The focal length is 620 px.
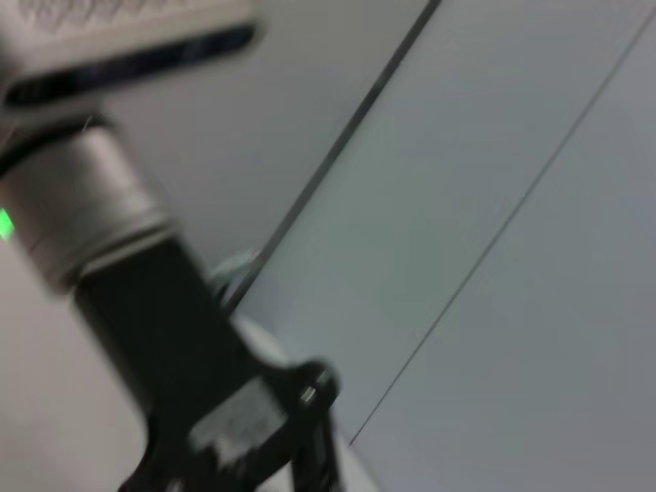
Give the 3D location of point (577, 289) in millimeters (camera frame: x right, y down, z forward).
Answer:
(194, 34, 499)

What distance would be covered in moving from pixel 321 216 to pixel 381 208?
0.240ft

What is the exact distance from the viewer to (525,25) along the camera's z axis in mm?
570

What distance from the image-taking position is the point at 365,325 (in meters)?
0.606

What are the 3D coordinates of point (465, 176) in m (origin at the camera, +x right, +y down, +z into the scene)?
(0.121, -0.065, 0.575)

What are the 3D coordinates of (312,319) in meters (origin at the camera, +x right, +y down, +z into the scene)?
(-0.024, 0.075, 0.643)

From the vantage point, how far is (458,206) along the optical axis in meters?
0.574

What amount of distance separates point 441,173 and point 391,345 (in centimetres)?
17.1

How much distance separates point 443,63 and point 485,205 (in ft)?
0.509

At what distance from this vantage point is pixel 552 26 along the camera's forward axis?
1.822ft

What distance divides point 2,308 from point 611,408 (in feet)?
1.454

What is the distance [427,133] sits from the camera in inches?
23.91

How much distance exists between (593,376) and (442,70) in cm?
31.7

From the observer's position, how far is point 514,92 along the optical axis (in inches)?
22.17

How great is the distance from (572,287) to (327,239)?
9.88 inches

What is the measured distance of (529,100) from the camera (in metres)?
0.553

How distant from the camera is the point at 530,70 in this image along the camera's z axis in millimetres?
559

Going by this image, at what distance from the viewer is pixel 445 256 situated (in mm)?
572
